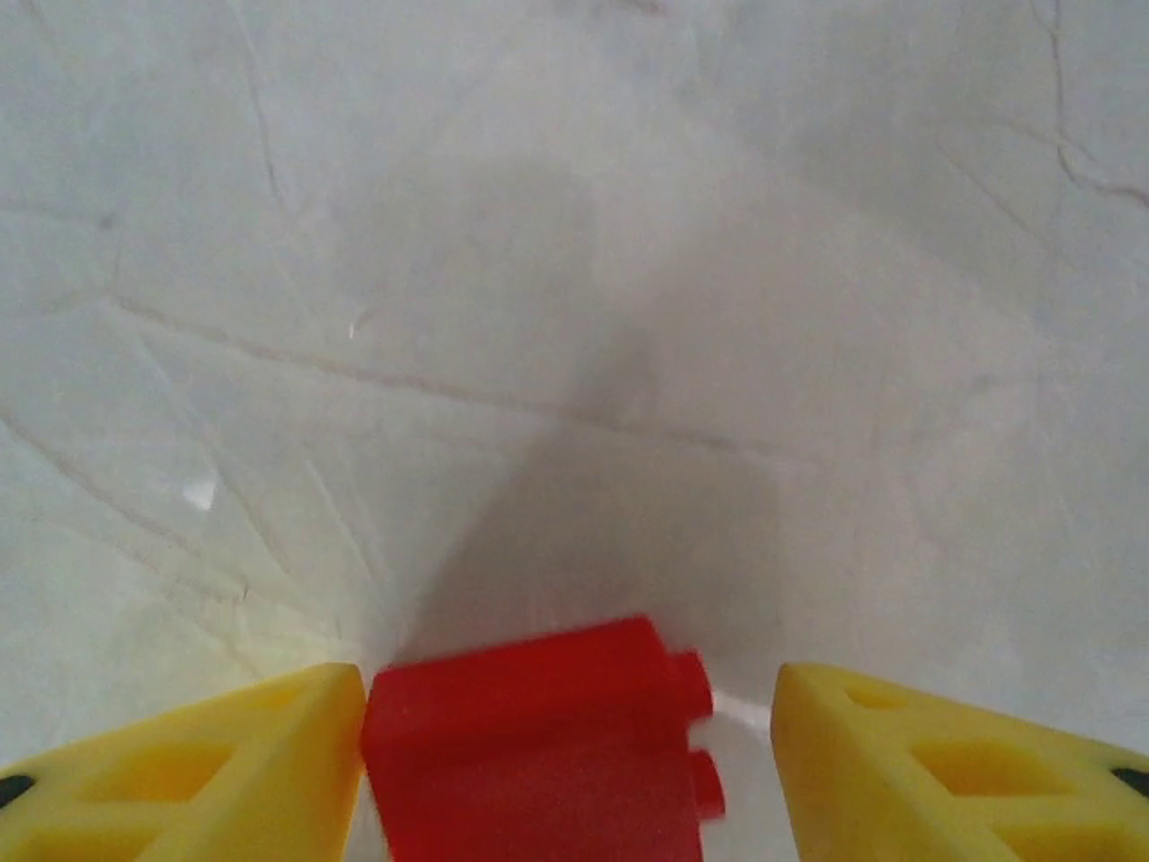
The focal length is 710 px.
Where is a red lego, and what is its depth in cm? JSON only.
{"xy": [530, 746], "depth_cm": 8.1}
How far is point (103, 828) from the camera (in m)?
0.057
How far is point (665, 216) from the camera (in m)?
0.086
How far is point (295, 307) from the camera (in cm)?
8.3
